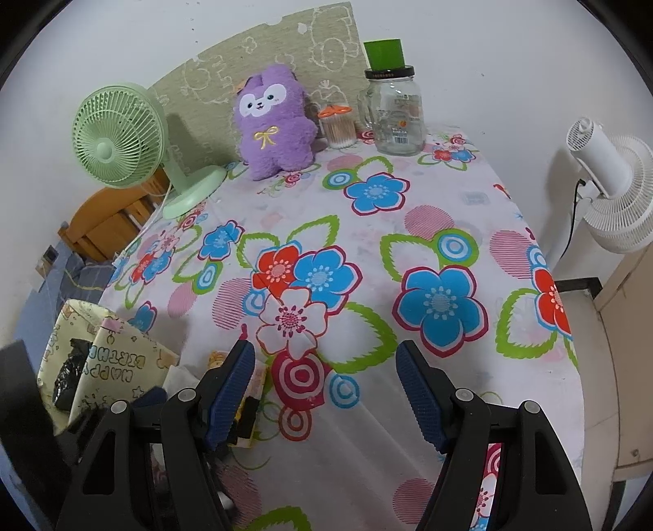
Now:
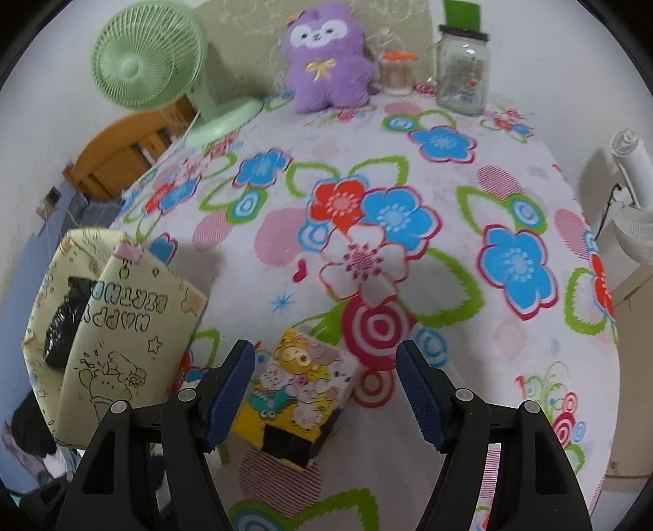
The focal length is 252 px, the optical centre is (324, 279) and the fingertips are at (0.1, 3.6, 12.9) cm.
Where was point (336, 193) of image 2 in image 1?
[274, 261]
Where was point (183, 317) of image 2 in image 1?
[159, 371]
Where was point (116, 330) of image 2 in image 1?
[108, 380]
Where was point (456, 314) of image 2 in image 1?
[368, 360]
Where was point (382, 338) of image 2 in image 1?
[303, 385]
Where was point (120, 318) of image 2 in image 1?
[110, 372]
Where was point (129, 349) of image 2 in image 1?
[118, 395]
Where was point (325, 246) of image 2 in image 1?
[263, 310]
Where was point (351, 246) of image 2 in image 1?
[282, 308]
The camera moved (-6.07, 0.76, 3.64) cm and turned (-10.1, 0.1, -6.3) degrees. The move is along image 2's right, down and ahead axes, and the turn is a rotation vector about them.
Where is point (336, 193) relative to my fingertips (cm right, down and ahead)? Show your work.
Same point in image 1: (274, 261)
Lens distortion: small
Without the rotation = (274, 261) rotated by (10.1, -0.1, 6.3) degrees = (277, 210)
Parallax in x = 277 − 336 = -59 px
Pixels from centre = 277 − 324 = -47 px
Depth = (focal length × move right − pixels from centre × move ahead) ÷ parallax = (252 × (-6.07) − (-47) × 3.64) ÷ (-59) = (-1529.64 − (-171.08)) ÷ (-59) = -1358.56 ÷ (-59) = 23.0 cm
Right of the camera ≈ 1.2 cm
Down from the camera ≈ -8.3 cm
From the fingertips = (right, down, depth) − fingertips = (1.2, -8.3, 23.0) − (0.1, 3.6, 12.9) = (1.1, -11.9, 10.1) cm
Would closing now pinch that exact spot? no
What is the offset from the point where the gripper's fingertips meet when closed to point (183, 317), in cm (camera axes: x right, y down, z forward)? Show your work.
Same point in image 1: (159, 371)
Lens distortion: too large to triangulate
Depth by eye ≈ 17.0 cm
Right of the camera ≈ -10.8 cm
Down from the camera ≈ 2.9 cm
From the fingertips = (right, down, depth) − fingertips = (-10.8, 2.9, 17.0) − (0.1, 3.6, 12.9) = (-10.9, -0.7, 4.1) cm
Would closing now pinch that exact spot? no
